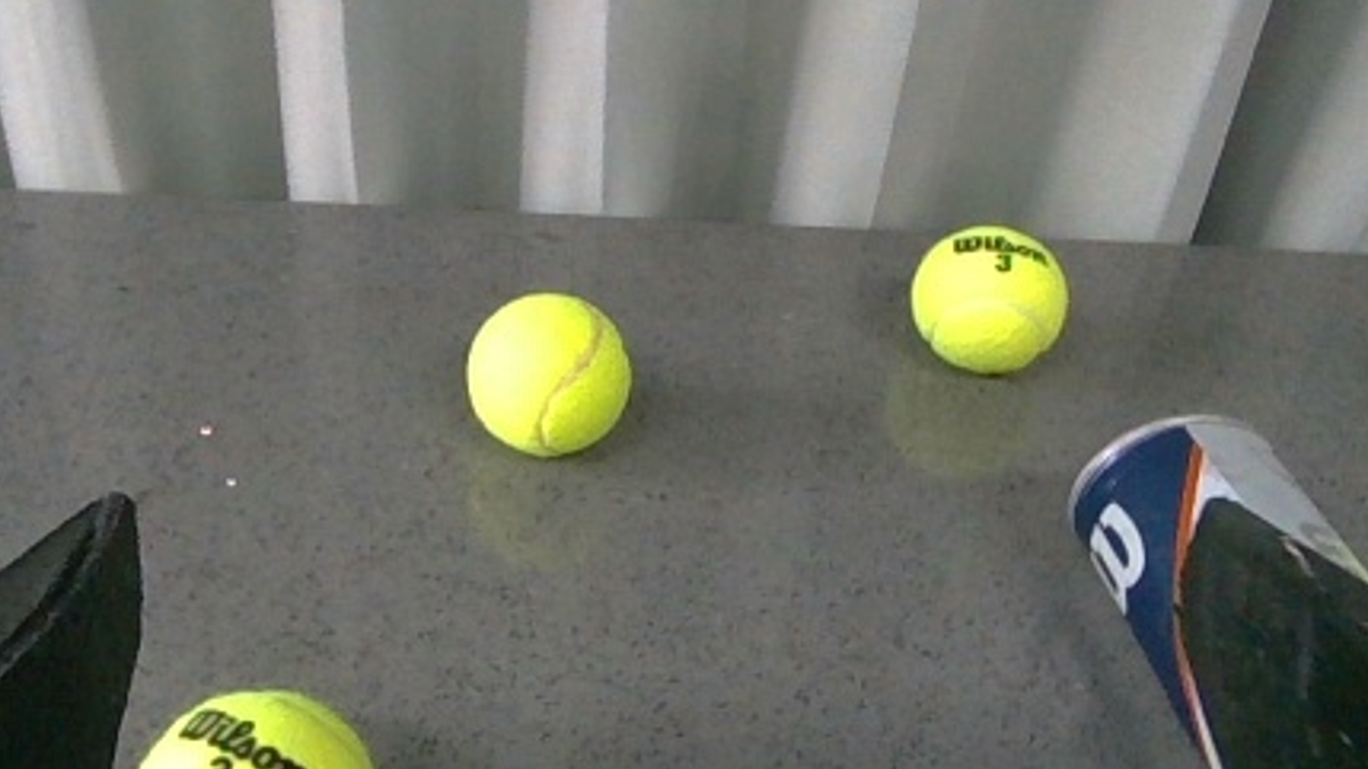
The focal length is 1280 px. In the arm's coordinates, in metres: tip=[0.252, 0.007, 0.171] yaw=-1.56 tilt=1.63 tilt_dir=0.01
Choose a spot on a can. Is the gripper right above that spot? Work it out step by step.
Can: at (1143, 496)
Where the gripper would land: below the image
Gap right in the image ≈ 0.187 m
Gap up in the image ≈ 0.241 m
Image right, in the arm's axes = (cos(yaw), sin(yaw)) = (cos(-1.56), sin(-1.56)) = (0.011, -1.000)
Image up, in the arm's axes = (-sin(yaw), cos(yaw)) = (1.000, 0.011)
Move = gap right × image right + gap up × image up = 0.187 × (0.011, -1.000) + 0.241 × (1.000, 0.011) = (0.243, -0.184) m
Target = tip + move = (0.252, 0.007) + (0.243, -0.184) = (0.495, -0.177) m
Length of the move = √(0.243² + (-0.184)²) = 0.305 m
Lined up (within 0.02 m)? 0.305 ≥ 0.02, so no
